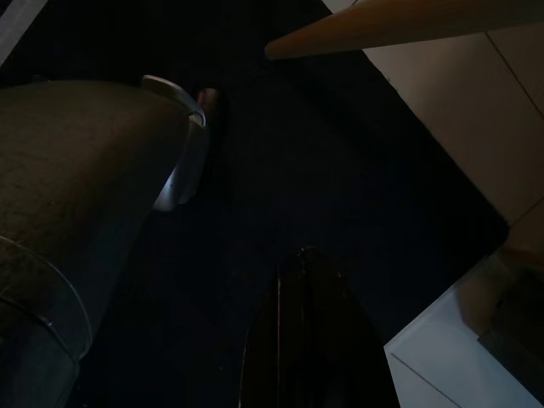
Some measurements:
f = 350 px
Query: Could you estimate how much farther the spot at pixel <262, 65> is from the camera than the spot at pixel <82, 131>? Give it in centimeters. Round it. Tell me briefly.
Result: Close to 47 centimetres.
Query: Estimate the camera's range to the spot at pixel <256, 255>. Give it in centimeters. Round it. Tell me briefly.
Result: Estimated at 67 centimetres.
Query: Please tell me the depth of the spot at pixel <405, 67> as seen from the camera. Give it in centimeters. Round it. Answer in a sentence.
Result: It's about 61 centimetres away.
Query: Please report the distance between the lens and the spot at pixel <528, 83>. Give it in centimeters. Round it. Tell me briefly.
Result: Looks like 64 centimetres.
